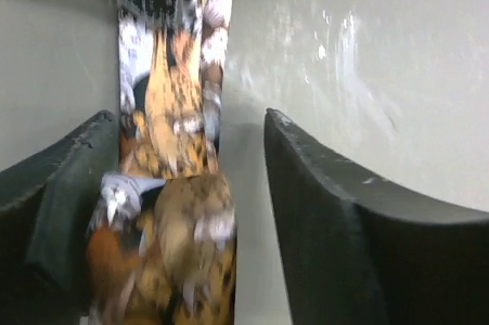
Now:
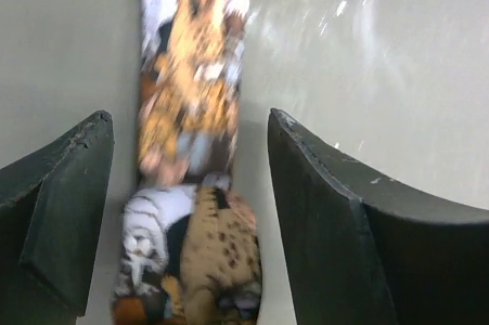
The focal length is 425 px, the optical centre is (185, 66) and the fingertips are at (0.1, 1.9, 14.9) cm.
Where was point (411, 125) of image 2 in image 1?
[399, 169]
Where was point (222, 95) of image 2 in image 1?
[202, 150]
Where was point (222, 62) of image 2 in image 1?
[201, 116]
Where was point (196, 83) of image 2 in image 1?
[175, 136]
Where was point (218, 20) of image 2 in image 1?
[195, 71]
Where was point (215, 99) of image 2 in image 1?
[194, 152]
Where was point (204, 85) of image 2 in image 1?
[183, 138]
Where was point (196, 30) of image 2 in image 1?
[174, 83]
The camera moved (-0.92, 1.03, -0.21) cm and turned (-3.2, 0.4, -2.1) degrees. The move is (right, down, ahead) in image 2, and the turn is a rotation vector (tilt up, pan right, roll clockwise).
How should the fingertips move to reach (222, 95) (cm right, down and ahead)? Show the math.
Same point in image 1: (202, 150)
Lens distortion: small
With the camera's turn undone = (202, 150) rotated by (3.2, -0.4, 2.1) degrees = (196, 126)
Shift in y = 126 - 95 = 31 px
Pixels from centre = 126 - 66 = 60 px
Depth = (focal length * move down - pixels from centre * move ahead) / shift = (425 * 1.03 - 60 * (-0.21)) / 31 = (437.75 - (-12.6)) / 31 = 450.35 / 31 = 14.5 cm
Right of the camera = (x - centre x) * depth / focal length = (222 - 185) * 14.5 / 425 = 1.3 cm
Down from the camera = (y - centre y) * depth / focal length = (95 - 66) * 14.5 / 425 = 1.0 cm
Offset = (right, down, depth) - fingertips = (1.3, 1.0, 14.5) - (0.1, 1.9, 14.9) = (1.2, -0.9, -0.4) cm
Would the fingertips close on that exact spot? yes
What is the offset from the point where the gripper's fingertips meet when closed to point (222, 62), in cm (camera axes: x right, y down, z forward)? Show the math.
Same point in image 1: (201, 116)
Lens distortion: small
With the camera's turn undone = (201, 116) rotated by (3.2, -0.4, 2.1) degrees = (197, 93)
Shift in y = 93 - 62 = 31 px
Pixels from centre = 93 - 66 = 27 px
Depth = (focal length * move down - pixels from centre * move ahead) / shift = (425 * 1.03 - 27 * (-0.21)) / 31 = (437.75 - (-5.67)) / 31 = 443.42 / 31 = 14.3 cm
Right of the camera = (x - centre x) * depth / focal length = (222 - 185) * 14.3 / 425 = 1.2 cm
Down from the camera = (y - centre y) * depth / focal length = (62 - 66) * 14.3 / 425 = -0.1 cm
Offset = (right, down, depth) - fingertips = (1.2, -0.1, 14.3) - (0.1, 1.9, 14.9) = (1.1, -2.0, -0.6) cm
Would the fingertips close on that exact spot? maybe
